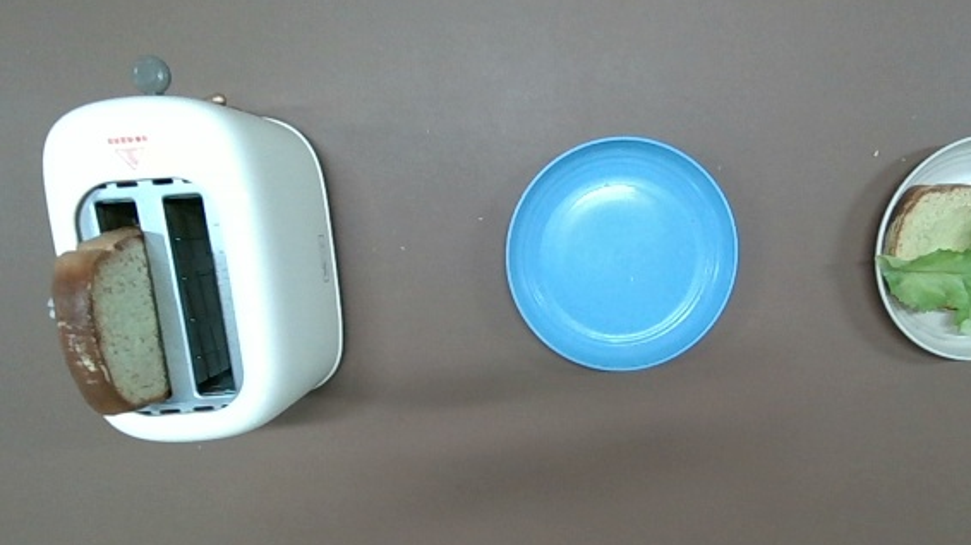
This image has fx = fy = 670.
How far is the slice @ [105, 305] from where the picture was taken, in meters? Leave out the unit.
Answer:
0.373
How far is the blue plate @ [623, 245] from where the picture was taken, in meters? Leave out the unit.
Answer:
0.582
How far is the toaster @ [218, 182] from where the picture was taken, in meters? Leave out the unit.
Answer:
0.411
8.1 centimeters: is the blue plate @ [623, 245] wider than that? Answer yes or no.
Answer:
Yes
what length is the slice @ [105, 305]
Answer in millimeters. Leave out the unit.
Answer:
101
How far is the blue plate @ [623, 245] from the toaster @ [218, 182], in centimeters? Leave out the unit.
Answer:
31.9
